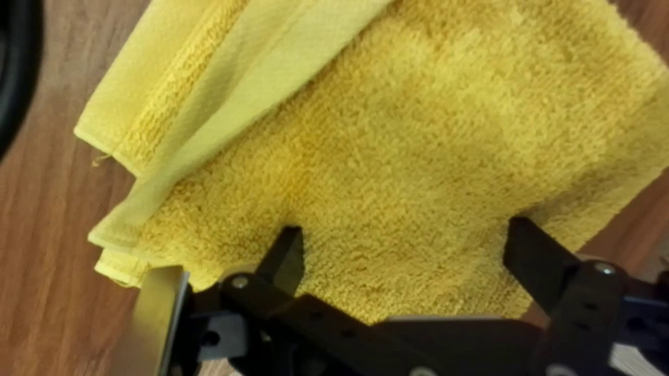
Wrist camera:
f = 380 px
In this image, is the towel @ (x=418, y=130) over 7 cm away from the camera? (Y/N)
Y
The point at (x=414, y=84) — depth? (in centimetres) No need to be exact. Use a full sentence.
The distance between the lens and the point at (x=414, y=84) is 13 cm.
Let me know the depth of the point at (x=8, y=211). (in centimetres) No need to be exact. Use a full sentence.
Looking through the camera, the point at (x=8, y=211) is about 16 cm away.
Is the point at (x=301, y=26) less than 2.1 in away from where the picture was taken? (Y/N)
N
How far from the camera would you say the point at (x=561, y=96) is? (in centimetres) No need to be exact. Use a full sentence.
From where the picture was taken, the point at (x=561, y=96) is about 14 cm away.
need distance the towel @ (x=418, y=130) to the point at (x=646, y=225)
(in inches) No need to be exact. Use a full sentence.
The actual distance between the towel @ (x=418, y=130) and the point at (x=646, y=225) is close to 4 in.
